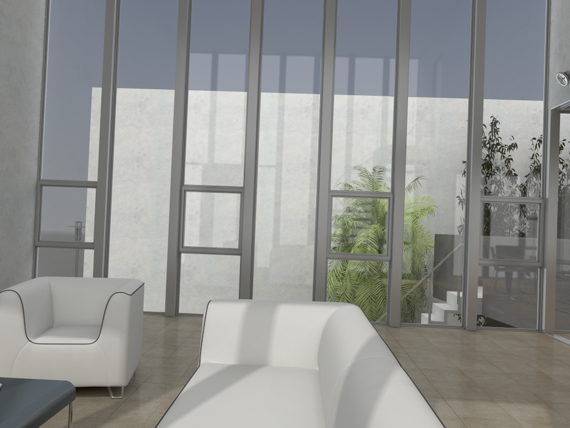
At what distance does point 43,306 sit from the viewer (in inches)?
136

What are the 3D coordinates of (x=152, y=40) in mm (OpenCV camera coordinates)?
(-1676, -2189, 6233)

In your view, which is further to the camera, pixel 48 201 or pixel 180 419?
pixel 48 201

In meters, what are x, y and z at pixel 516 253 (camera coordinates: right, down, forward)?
(2.82, 0.49, 6.02)

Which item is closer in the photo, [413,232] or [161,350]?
[161,350]

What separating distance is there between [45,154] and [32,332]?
3673 millimetres

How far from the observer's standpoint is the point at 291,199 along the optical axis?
613cm

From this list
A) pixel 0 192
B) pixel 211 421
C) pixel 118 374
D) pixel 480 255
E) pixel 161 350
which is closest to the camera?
pixel 211 421

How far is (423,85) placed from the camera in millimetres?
6108

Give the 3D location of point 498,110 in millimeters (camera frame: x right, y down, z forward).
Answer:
(2624, -1276, 6069)

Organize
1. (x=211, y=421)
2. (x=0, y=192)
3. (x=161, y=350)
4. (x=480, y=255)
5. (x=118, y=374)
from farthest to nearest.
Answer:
1. (x=480, y=255)
2. (x=0, y=192)
3. (x=161, y=350)
4. (x=118, y=374)
5. (x=211, y=421)

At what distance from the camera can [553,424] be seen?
3.07 m

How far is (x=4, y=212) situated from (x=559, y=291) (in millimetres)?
6578

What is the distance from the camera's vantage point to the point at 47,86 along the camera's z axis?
20.6ft

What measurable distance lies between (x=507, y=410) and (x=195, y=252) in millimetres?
3928

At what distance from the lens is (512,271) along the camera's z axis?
602cm

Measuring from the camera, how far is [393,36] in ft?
20.1

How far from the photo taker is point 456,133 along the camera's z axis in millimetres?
6079

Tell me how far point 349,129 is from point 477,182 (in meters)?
1.66

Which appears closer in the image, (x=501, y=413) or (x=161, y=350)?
(x=501, y=413)

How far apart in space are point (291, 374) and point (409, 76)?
4.58m

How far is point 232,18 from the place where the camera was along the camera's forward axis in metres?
6.21

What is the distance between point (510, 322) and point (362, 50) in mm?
3799
